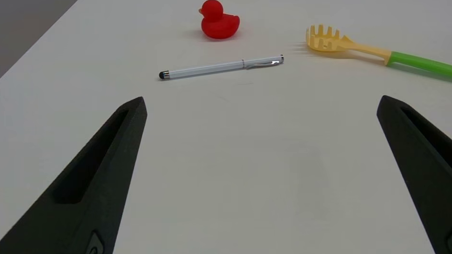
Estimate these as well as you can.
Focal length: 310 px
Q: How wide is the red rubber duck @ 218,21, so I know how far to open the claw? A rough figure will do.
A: The real-world width of the red rubber duck @ 218,21 is close to 37 mm.
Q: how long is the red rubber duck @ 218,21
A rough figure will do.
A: Physically, the red rubber duck @ 218,21 is about 52 mm in length.
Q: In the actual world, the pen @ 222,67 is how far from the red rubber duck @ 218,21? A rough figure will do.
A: The straight-line distance between the pen @ 222,67 and the red rubber duck @ 218,21 is 83 mm.
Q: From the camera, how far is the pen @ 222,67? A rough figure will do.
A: From the lens, the pen @ 222,67 is about 343 mm away.
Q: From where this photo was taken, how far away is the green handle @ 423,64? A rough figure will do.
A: The z-distance from the camera to the green handle @ 423,64 is 326 mm.
